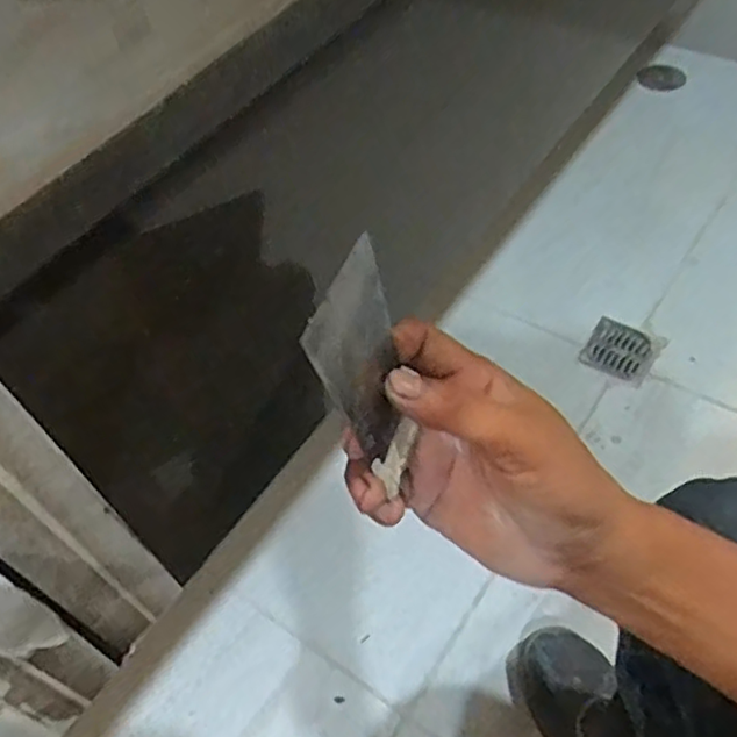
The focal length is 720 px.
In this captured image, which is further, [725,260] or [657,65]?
[657,65]

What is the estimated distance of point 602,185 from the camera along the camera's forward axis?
129.8cm

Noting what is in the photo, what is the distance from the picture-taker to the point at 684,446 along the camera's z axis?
100.4cm

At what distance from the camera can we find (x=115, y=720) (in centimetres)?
85.1

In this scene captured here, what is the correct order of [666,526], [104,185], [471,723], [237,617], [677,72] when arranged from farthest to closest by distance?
[677,72]
[237,617]
[471,723]
[666,526]
[104,185]

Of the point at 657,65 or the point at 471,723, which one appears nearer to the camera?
the point at 471,723

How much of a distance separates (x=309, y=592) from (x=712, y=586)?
68.7cm

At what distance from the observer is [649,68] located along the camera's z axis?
1.499 m

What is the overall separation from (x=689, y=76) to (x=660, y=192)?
0.358 meters

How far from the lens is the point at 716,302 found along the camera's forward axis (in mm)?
1164

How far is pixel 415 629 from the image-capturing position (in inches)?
35.25

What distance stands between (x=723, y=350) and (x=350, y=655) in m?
0.697

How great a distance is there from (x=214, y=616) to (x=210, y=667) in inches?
2.45

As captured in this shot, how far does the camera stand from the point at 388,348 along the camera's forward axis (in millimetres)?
291

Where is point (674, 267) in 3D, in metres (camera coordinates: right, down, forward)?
(0.505, -0.166, 1.185)

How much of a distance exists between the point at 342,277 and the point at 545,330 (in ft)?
3.056

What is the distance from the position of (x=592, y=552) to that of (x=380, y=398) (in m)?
0.116

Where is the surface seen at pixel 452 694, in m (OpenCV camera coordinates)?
(0.098, 0.379, 0.836)

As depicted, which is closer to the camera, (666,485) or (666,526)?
(666,526)

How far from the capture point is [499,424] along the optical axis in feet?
0.941

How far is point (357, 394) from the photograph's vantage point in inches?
10.43

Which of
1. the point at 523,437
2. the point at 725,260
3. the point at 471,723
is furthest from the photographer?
the point at 725,260

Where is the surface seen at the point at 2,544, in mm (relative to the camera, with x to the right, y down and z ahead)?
(-111, 53, 218)
